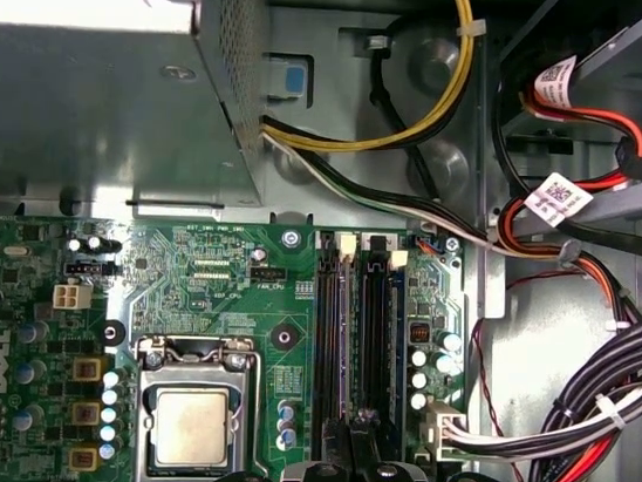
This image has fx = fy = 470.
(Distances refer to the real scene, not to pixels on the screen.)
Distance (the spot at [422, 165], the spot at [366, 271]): 6.2 centimetres
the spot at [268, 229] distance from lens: 20.8 centimetres
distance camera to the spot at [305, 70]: 22.7 centimetres
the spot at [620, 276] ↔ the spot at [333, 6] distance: 17.9 centimetres
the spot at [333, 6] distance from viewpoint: 22.9 centimetres
